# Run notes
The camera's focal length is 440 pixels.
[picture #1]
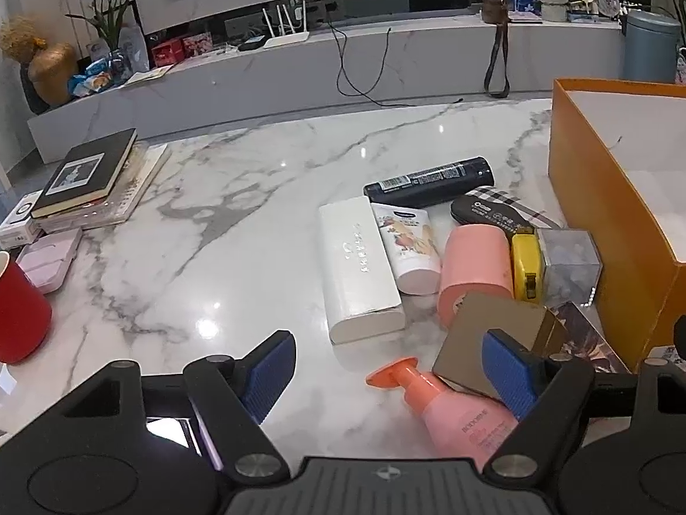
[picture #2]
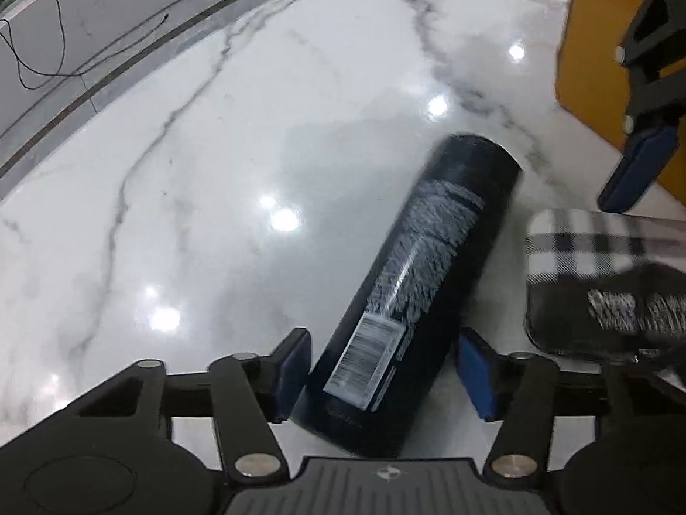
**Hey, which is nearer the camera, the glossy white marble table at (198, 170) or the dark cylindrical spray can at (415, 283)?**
the dark cylindrical spray can

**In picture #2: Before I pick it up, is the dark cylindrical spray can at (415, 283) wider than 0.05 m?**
no

